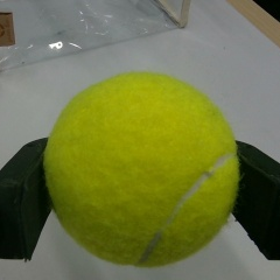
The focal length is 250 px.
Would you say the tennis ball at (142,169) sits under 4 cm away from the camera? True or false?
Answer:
false
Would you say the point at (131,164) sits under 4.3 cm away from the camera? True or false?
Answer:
false
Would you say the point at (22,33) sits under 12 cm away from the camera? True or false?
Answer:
false
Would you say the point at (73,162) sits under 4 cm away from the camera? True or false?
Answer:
false
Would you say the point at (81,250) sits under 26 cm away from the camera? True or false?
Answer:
true
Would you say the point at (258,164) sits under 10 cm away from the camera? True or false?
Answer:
true
